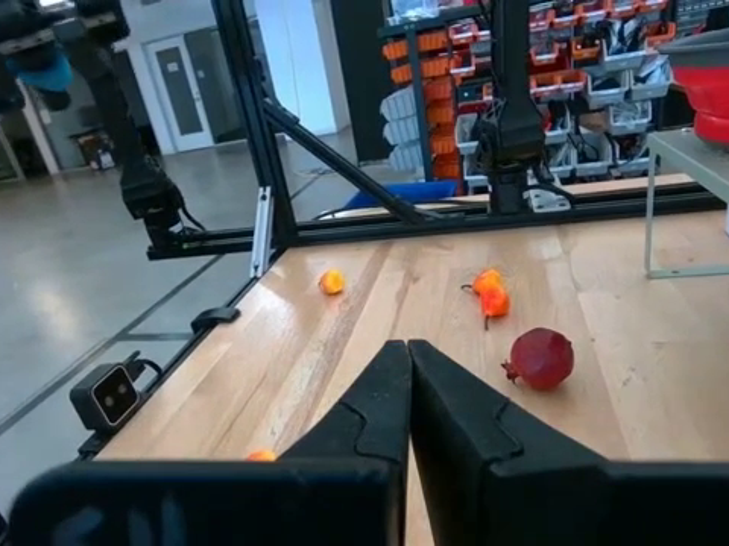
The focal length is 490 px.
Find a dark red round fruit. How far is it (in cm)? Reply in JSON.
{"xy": [541, 354], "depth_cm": 38.4}
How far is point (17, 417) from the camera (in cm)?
217.2
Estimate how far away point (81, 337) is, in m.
2.79
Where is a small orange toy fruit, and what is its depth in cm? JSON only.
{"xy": [331, 279], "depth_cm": 63.6}
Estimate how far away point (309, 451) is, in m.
0.06
